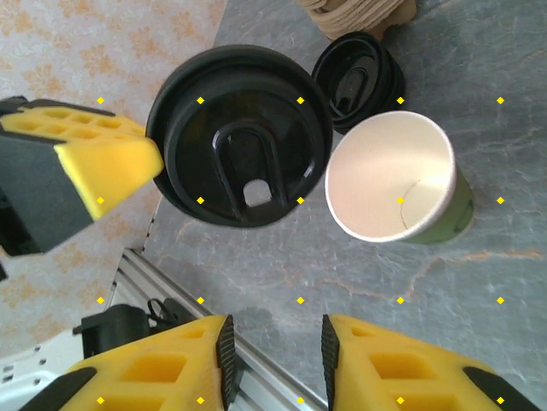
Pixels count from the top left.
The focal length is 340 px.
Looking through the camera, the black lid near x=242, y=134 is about 15.3 cm away.
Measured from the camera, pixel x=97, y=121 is 16.2 cm away.
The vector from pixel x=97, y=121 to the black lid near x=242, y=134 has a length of 7.1 cm.
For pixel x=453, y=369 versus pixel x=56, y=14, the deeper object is pixel x=56, y=14.
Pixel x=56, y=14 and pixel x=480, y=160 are 64.6 cm apart.
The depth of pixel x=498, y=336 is 24.9 cm.
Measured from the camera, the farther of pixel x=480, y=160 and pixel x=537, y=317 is pixel x=480, y=160.
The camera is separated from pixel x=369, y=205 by 26.8 cm.
